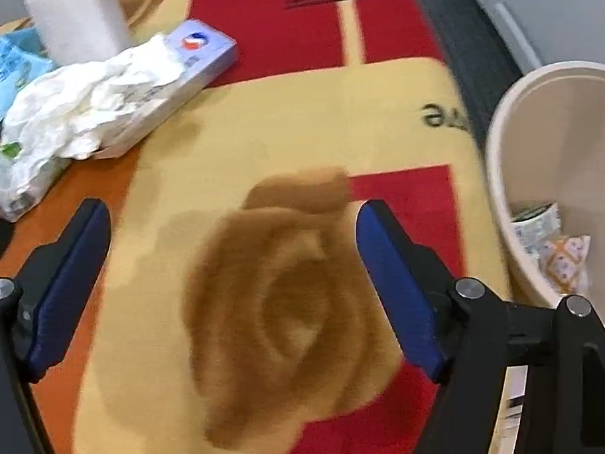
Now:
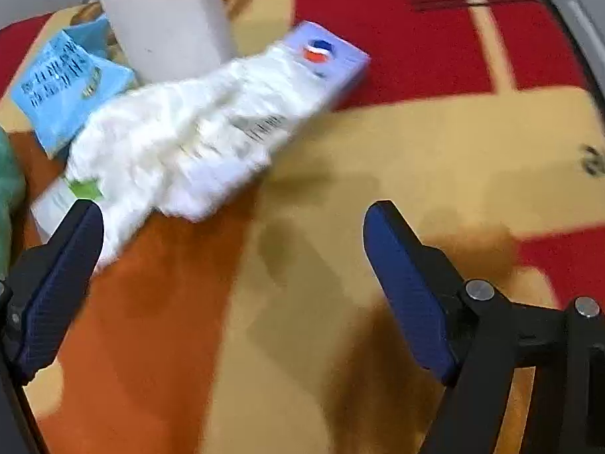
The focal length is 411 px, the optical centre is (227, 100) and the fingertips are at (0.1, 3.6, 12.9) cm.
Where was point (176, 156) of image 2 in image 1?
[75, 118]
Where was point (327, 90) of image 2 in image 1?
[199, 69]
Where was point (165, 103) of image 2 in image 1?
[69, 80]
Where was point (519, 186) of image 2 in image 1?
[361, 136]
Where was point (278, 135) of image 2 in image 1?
[156, 103]
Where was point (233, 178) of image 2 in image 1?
[119, 133]
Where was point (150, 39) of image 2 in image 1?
[63, 36]
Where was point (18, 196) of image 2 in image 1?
out of view
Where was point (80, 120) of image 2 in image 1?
[11, 100]
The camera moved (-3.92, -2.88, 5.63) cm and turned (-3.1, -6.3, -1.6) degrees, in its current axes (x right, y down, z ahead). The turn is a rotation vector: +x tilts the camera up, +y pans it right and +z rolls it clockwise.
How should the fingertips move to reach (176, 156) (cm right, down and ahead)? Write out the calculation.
In image 1: (75, 118)
Lens distortion: small
Without the rotation = (75, 118) rotated by (3.1, 6.3, 1.6) degrees = (125, 92)
Parallax in y = 92 - 156 = -64 px
Pixels from centre = 92 - 100 = -8 px
Depth = (focal length * move down - pixels from centre * move ahead) / parallax = (411 * (-2.88) - (-8) * 5.63) / (-64) = (-1183.68 - (-45.04)) / (-64) = -1138.64 / (-64) = 17.8 cm
Right of the camera = (x - centre x) * depth / focal length = (176 - 227) * 17.8 / 411 = -2.2 cm
Down from the camera = (y - centre y) * depth / focal length = (156 - 100) * 17.8 / 411 = 2.4 cm
From the fingertips = (right, down, depth) - fingertips = (-2.2, 2.4, 17.8) - (0.1, 3.6, 12.9) = (-2.3, -1.2, 4.9) cm
Is that point where the fingertips would close? no
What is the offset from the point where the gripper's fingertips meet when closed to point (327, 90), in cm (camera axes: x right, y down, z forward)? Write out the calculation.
In image 1: (199, 69)
Lens distortion: small
Without the rotation = (199, 69) rotated by (3.1, 6.3, 1.6) degrees = (245, 46)
Parallax in x = 245 - 327 = -82 px
Pixels from centre = 245 - 227 = 18 px
Depth = (focal length * move right - pixels from centre * move ahead) / parallax = (411 * (-3.92) - 18 * 5.63) / (-82) = (-1611.12 - 101.34) / (-82) = -1712.46 / (-82) = 20.9 cm
Right of the camera = (x - centre x) * depth / focal length = (327 - 227) * 20.9 / 411 = 5.1 cm
Down from the camera = (y - centre y) * depth / focal length = (90 - 100) * 20.9 / 411 = -0.5 cm
From the fingertips = (right, down, depth) - fingertips = (5.1, -0.5, 20.9) - (0.1, 3.6, 12.9) = (5.0, -4.1, 8.0) cm
Is that point where the fingertips would close? no
